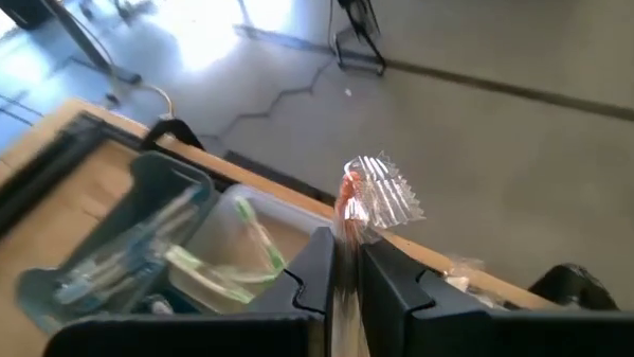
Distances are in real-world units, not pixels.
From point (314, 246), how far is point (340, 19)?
234.7 cm

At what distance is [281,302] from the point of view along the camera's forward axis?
60 mm

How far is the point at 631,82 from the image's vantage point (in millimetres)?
1529

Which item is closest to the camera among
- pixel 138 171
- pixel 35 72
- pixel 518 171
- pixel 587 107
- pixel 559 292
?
pixel 559 292

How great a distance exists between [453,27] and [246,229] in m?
2.03

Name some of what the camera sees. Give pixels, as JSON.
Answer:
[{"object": "orange handle", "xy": [347, 206]}]

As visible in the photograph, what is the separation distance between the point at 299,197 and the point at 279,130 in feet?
4.36

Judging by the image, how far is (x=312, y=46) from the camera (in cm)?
209.2

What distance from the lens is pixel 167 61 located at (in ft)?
7.46

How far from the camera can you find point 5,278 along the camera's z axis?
445 mm

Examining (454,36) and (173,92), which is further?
(173,92)

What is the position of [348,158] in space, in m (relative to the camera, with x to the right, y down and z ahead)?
(0.142, -0.091, 1.551)

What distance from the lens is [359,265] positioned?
0.09m

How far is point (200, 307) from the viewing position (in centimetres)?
31.0

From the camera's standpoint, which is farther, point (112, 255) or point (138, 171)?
point (138, 171)

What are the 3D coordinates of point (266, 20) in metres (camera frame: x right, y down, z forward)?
(-0.352, -1.087, 2.353)

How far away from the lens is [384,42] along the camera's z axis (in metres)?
1.98

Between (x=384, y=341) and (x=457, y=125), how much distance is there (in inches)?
63.99
